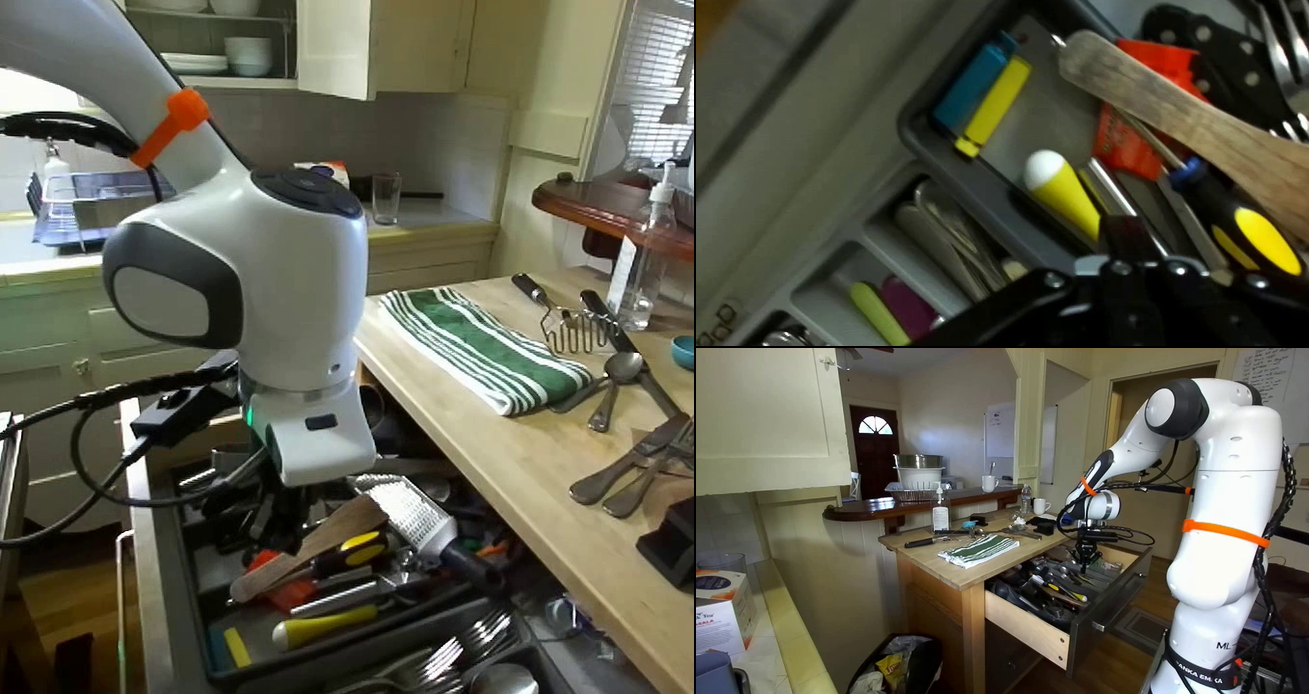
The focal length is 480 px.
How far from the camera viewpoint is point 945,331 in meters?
0.10

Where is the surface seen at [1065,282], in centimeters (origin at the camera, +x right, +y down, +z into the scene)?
(1.6, 2.7, 11.8)

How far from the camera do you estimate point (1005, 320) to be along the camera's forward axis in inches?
4.06

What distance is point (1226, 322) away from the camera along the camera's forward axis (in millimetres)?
94

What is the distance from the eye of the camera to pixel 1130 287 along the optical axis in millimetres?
114

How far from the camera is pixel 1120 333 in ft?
0.30

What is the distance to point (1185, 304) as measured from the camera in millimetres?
105

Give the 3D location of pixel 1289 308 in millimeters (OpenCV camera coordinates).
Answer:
(66, 31, 106)

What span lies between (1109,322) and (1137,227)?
6.6cm

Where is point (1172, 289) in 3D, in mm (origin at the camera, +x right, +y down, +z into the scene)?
(42, 29, 115)

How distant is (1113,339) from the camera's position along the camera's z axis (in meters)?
0.09

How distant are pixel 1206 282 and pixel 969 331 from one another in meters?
0.06

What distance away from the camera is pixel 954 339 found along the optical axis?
0.10 metres

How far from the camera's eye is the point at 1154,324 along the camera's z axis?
94 millimetres
